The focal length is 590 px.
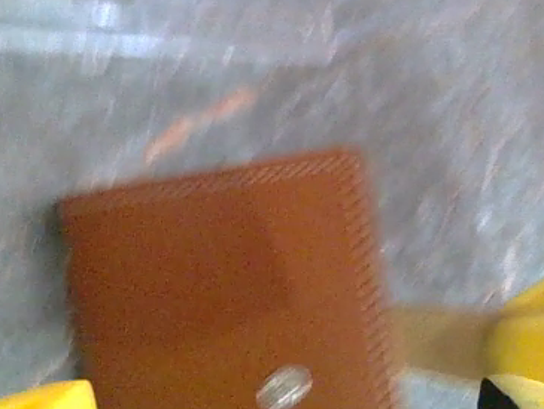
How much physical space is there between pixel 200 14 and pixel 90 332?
110 mm

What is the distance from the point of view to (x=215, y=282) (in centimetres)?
13.8

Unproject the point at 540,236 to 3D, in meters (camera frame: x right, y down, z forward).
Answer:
(0.190, 0.023, 0.411)

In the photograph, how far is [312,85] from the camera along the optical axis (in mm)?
238

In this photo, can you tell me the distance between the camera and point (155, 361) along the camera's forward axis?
0.469 ft

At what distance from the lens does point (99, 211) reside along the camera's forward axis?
14.3cm

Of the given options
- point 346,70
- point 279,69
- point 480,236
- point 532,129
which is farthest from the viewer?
point 532,129

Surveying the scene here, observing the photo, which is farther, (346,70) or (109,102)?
(346,70)

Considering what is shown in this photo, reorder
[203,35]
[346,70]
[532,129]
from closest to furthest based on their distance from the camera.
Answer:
[203,35]
[346,70]
[532,129]

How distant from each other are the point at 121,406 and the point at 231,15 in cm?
13.4

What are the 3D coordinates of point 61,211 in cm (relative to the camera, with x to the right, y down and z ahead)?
(-5.3, 0.2, 15.0)

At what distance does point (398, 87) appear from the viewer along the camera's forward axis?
0.949 ft

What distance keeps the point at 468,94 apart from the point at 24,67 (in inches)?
10.85

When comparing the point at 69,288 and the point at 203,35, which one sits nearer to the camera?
the point at 69,288

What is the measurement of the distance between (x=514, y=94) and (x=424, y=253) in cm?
19.1

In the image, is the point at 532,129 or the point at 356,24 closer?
the point at 356,24

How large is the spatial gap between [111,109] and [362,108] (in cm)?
13.1

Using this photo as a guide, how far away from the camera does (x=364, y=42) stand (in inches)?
10.69

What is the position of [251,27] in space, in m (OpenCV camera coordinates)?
(-0.008, -0.065, 0.214)

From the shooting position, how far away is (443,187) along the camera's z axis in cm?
31.1

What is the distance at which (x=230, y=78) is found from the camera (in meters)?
0.203

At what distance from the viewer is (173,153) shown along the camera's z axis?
181mm

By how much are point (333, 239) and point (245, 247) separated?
2.0 cm
